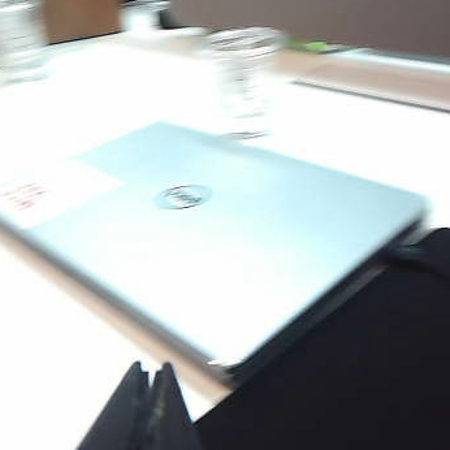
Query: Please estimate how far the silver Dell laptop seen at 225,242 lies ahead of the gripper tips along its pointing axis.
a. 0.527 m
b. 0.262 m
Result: b
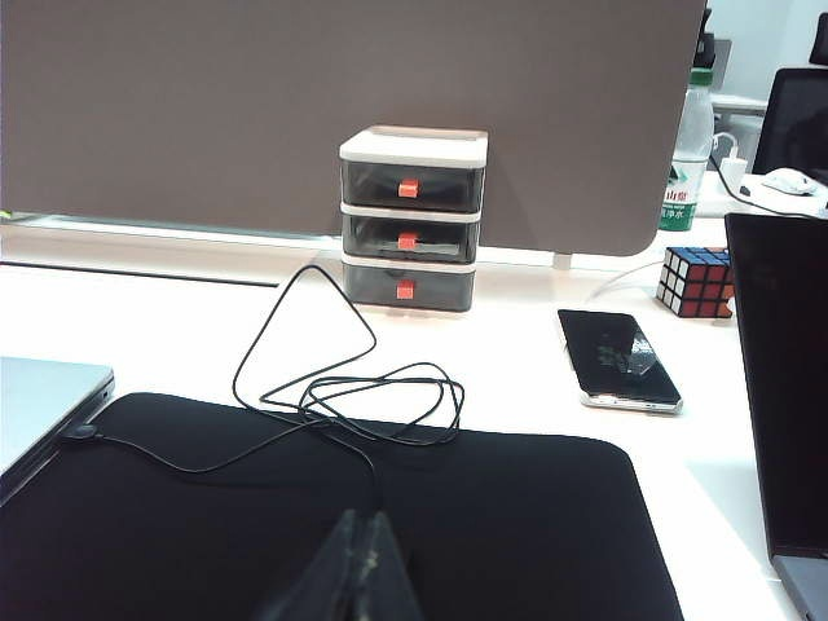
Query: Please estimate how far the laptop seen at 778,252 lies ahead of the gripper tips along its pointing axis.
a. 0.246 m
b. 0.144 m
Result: a
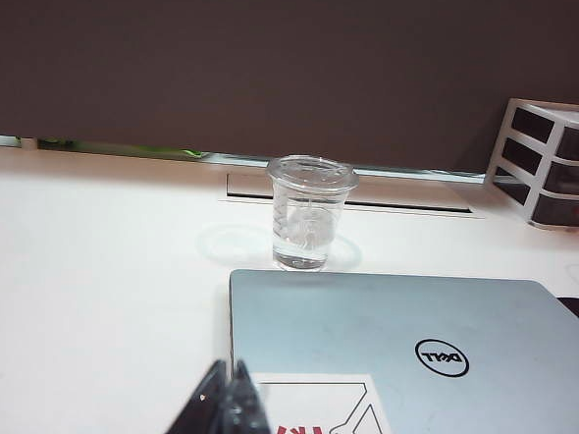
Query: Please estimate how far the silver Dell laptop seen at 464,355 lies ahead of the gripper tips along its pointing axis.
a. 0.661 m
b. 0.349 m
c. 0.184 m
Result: c
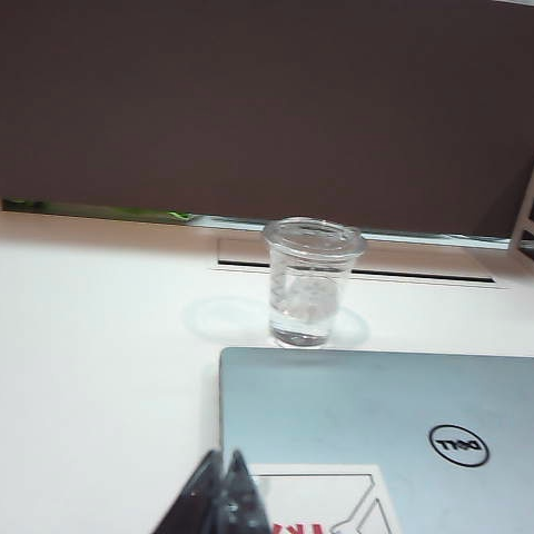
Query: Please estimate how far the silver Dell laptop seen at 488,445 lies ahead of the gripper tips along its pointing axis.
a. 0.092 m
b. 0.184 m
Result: b
